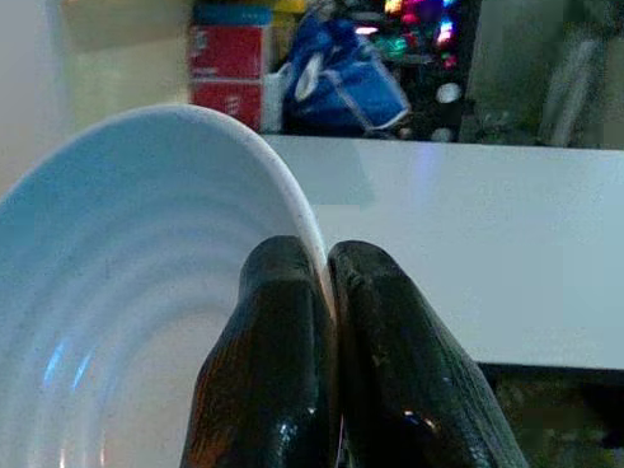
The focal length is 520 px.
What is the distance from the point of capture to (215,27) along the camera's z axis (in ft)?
3.17

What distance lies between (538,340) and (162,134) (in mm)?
376

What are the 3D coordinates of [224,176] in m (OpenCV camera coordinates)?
(-0.023, -0.015, 0.135)

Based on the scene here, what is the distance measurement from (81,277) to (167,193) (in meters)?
0.04

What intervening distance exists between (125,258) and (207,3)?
100.8cm

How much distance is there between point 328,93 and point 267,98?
5.19 inches

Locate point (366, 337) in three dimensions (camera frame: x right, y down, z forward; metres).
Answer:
(0.007, 0.014, 0.069)

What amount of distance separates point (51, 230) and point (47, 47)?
36.8 centimetres

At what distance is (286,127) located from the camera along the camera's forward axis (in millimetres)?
1083

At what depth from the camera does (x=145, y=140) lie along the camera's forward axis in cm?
14.0

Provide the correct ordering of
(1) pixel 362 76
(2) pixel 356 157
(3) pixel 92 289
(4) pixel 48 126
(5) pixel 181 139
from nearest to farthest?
1. (5) pixel 181 139
2. (3) pixel 92 289
3. (4) pixel 48 126
4. (2) pixel 356 157
5. (1) pixel 362 76

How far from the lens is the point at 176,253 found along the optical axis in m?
0.16

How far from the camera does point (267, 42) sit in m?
1.02

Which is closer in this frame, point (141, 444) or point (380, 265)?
point (380, 265)

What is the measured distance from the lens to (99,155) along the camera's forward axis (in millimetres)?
147

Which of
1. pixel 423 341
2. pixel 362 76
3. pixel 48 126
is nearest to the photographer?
pixel 423 341

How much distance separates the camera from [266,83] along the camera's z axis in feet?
3.31

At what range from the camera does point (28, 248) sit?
0.520ft

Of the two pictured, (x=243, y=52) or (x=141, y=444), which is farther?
(x=243, y=52)

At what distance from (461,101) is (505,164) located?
456 mm

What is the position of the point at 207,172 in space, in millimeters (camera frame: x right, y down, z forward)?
(-28, -17, 138)

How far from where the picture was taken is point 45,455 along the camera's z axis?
0.499ft

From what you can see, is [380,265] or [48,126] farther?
[48,126]
